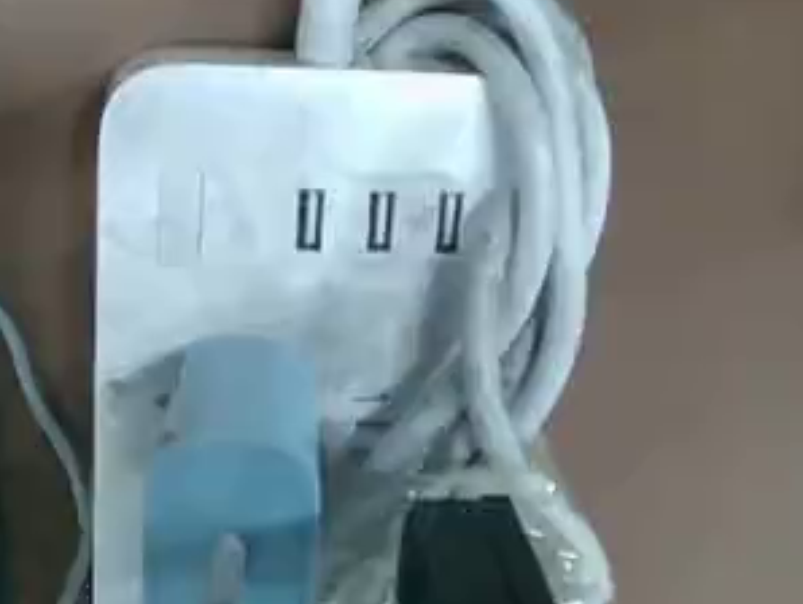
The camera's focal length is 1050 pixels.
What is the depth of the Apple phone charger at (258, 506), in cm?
15.9
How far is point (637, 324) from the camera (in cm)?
28.2
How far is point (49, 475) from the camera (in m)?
0.23
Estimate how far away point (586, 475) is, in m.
0.29
